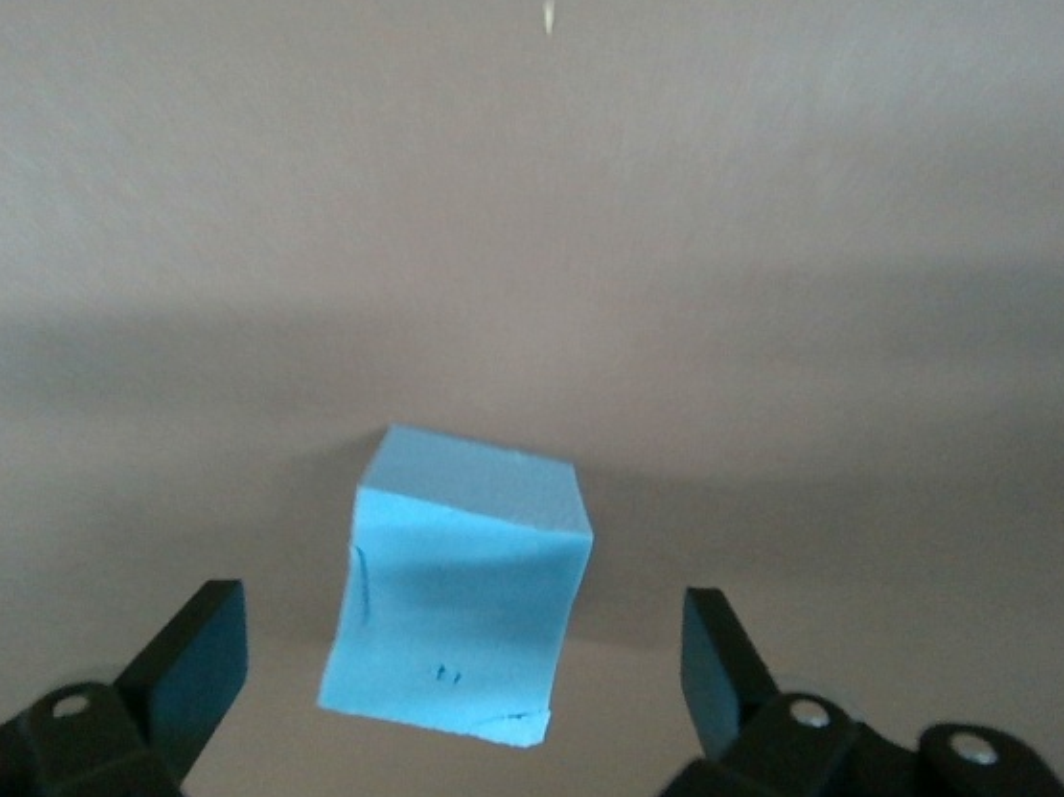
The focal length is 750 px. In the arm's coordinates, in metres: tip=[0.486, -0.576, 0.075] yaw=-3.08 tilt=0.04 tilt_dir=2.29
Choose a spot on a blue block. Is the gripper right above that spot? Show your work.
Blue block: pixel (462, 592)
Going straight down, the gripper lands at: (467, 604)
Gap right in the image ≈ -0.001 m
Gap up in the image ≈ 0.003 m
Image right, in the arm's axes = (cos(yaw), sin(yaw)) = (cos(-3.08), sin(-3.08)) = (-0.998, -0.062)
Image up, in the arm's axes = (-sin(yaw), cos(yaw)) = (0.062, -0.998)
Move = gap right × image right + gap up × image up = -0.001 × (-0.998, -0.062) + 0.003 × (0.062, -0.998) = (0.001, -0.003) m
New position = tip + move = (0.486, -0.576) + (0.001, -0.003) = (0.487, -0.579) m
Distance to move = √(0.001² + (-0.003)²) = 0.003 m
Lined up (within 0.02 m)? 0.003 < 0.02, so yes
